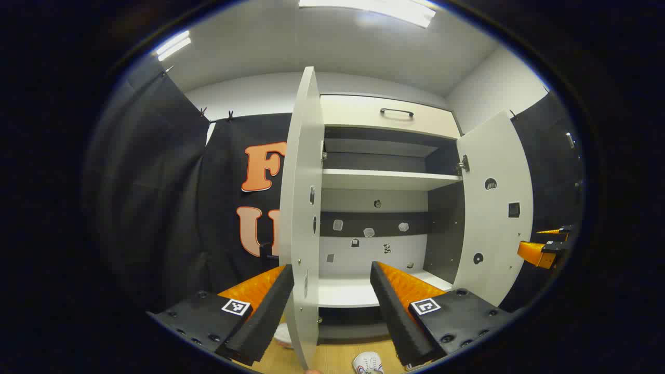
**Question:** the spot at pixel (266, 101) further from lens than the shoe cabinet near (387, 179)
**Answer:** yes

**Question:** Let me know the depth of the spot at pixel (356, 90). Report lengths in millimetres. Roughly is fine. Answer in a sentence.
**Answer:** The camera is separated from the spot at pixel (356, 90) by 1398 mm.

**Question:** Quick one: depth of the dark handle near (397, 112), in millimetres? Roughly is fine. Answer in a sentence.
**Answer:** The dark handle near (397, 112) appears at a camera distance of 468 mm.

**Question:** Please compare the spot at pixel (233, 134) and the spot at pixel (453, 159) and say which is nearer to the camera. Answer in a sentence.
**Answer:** The nearer to the camera, of the spot at pixel (233, 134) and the spot at pixel (453, 159), is the spot at pixel (453, 159).

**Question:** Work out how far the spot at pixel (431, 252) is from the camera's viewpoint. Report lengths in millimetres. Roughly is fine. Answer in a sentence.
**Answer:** Relative to the camera, the spot at pixel (431, 252) sits at a depth of 535 mm.

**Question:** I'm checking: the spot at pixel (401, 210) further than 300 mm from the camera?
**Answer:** yes

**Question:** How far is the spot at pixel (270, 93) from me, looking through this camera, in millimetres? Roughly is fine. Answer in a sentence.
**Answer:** The spot at pixel (270, 93) is at a depth of 1088 mm.

